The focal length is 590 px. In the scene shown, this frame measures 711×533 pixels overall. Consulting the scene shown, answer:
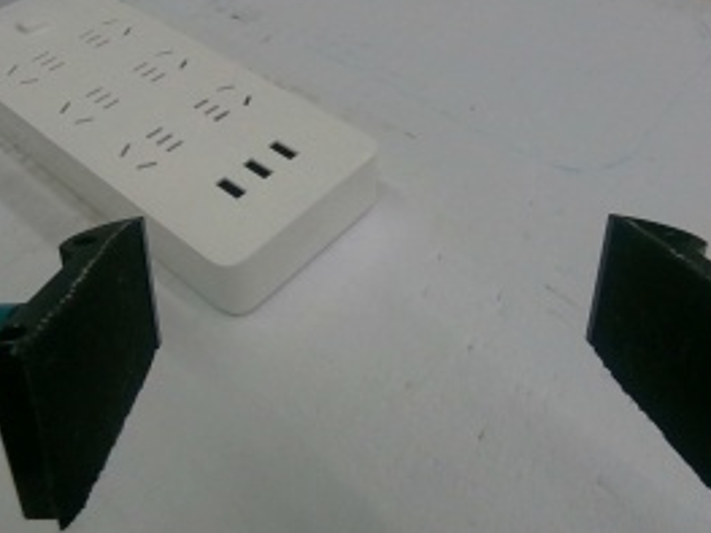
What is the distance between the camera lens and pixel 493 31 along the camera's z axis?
0.336 meters

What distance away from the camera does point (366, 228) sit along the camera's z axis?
0.244 meters

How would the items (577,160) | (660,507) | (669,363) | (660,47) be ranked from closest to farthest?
1. (669,363)
2. (660,507)
3. (577,160)
4. (660,47)

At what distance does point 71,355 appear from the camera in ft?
0.257

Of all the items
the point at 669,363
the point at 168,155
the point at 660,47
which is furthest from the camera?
the point at 660,47

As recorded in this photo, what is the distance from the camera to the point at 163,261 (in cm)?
22.3

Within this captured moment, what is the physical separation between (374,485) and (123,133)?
0.163m

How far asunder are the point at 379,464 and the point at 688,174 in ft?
0.624

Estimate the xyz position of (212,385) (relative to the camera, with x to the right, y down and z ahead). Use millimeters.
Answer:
(-49, 41, 196)

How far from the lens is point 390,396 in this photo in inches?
7.76

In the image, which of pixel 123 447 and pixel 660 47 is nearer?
pixel 123 447

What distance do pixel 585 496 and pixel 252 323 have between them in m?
0.122

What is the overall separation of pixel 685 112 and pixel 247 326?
23.3cm

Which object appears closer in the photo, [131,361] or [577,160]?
[131,361]

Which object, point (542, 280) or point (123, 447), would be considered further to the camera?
point (542, 280)

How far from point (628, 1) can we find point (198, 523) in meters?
0.361

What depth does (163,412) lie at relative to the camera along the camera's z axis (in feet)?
0.620

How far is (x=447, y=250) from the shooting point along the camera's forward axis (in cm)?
23.9

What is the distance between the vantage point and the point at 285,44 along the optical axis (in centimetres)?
32.7

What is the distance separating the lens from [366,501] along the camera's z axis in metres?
0.174

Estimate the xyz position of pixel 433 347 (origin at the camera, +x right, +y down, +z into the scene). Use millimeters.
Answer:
(28, 29, 210)

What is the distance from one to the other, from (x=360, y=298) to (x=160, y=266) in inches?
3.12

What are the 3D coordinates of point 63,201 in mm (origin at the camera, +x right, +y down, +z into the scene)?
(-125, -28, 246)
